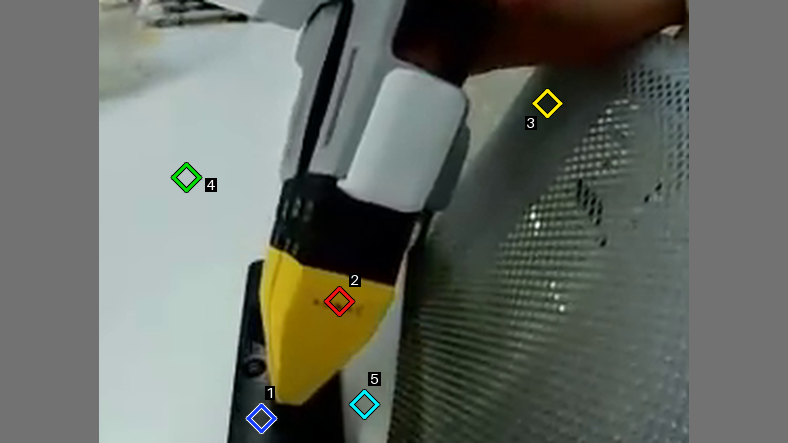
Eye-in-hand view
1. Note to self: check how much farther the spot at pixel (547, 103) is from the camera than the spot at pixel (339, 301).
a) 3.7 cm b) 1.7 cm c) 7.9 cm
c
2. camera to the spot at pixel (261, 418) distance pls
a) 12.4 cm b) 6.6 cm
a
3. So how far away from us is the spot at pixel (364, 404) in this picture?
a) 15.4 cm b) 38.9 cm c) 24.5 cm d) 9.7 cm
a
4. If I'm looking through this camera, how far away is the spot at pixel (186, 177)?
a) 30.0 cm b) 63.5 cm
a
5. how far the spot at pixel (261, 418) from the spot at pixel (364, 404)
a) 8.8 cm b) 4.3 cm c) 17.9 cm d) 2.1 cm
b
